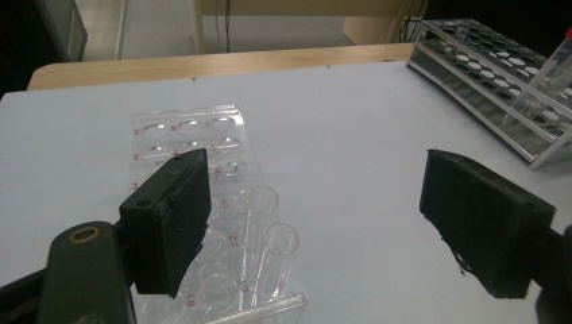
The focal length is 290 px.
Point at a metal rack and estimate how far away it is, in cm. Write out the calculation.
Position in the image: (491, 80)
Opposite edges: (472, 112), (525, 49)
Size in pixels = √((525 - 472)² + (112 - 49)²) = 82 px
True size ≈ 11.2 cm
Depth = focal length × true size / size in pixels = 290 × 11.2 / 82 = 39.6 cm
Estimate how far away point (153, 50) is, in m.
1.78
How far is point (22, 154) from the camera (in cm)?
26.5
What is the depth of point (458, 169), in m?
0.08
